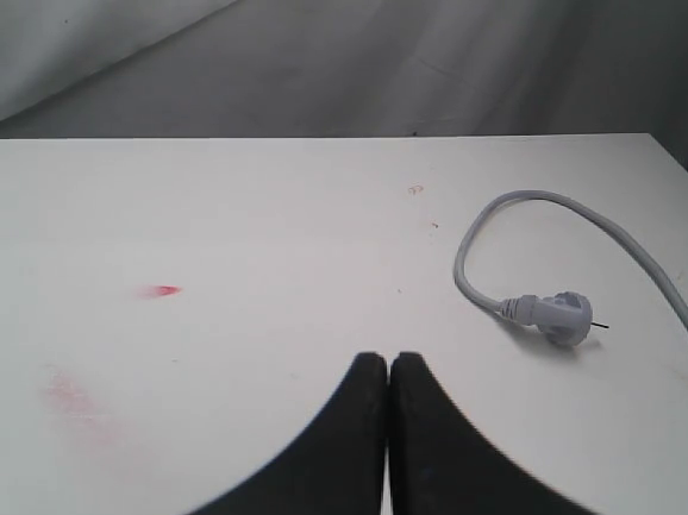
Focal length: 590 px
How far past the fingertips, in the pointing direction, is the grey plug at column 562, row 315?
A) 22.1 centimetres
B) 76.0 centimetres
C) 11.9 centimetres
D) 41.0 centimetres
A
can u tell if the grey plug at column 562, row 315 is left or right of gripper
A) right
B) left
A
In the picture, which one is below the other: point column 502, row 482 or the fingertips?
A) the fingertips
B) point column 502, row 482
B
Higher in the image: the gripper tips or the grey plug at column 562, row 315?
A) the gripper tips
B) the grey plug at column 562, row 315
B
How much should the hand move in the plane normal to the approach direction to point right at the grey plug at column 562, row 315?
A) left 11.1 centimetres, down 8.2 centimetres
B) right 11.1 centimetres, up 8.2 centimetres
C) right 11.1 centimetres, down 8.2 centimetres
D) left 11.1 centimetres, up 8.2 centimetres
C
